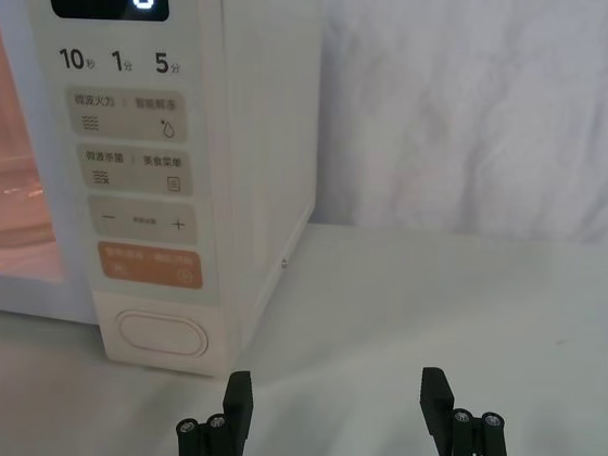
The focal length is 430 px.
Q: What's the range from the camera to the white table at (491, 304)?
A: The white table at (491, 304) has a depth from the camera of 35.9 cm.
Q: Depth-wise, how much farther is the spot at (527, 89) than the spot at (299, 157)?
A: The depth of the spot at (527, 89) minus the depth of the spot at (299, 157) comes out to 9.2 cm.
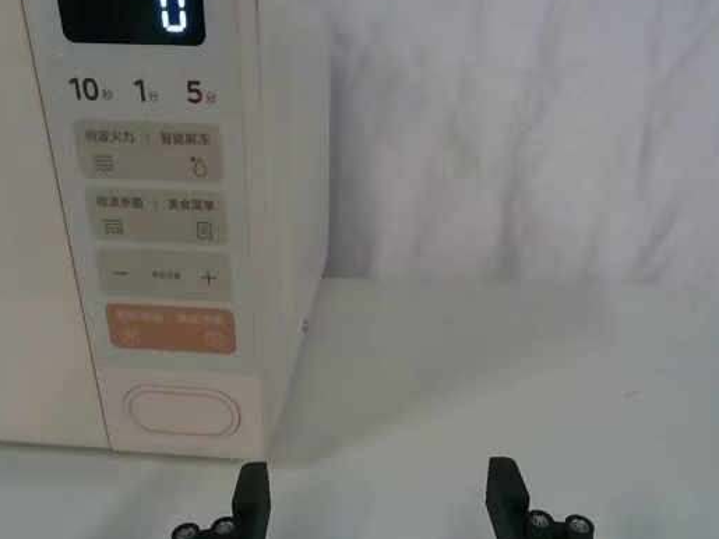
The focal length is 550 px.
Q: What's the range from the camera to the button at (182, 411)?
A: The button at (182, 411) has a depth from the camera of 26.5 cm.
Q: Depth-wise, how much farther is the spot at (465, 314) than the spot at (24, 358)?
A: The depth of the spot at (465, 314) minus the depth of the spot at (24, 358) comes out to 21.4 cm.
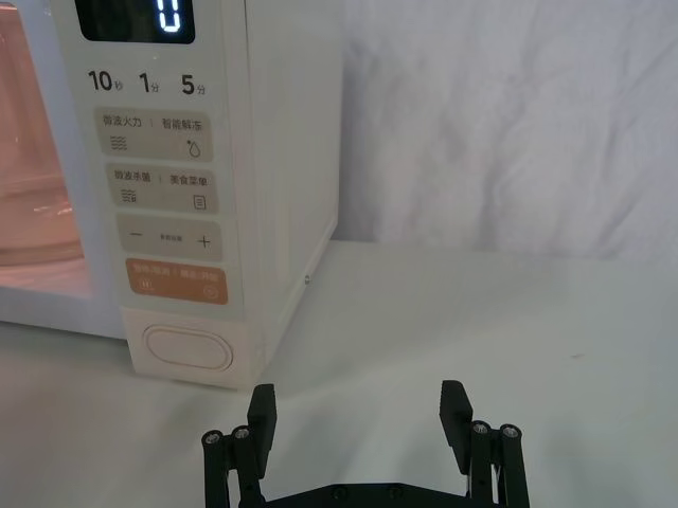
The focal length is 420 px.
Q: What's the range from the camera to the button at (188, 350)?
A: The button at (188, 350) has a depth from the camera of 25.1 cm.
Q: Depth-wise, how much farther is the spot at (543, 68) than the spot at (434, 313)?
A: The depth of the spot at (543, 68) minus the depth of the spot at (434, 313) comes out to 9.3 cm.
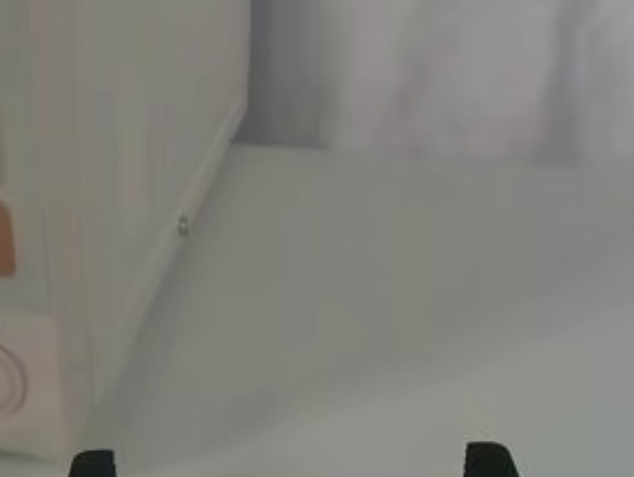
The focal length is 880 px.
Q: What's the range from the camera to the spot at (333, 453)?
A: The spot at (333, 453) has a depth from the camera of 29.0 cm.
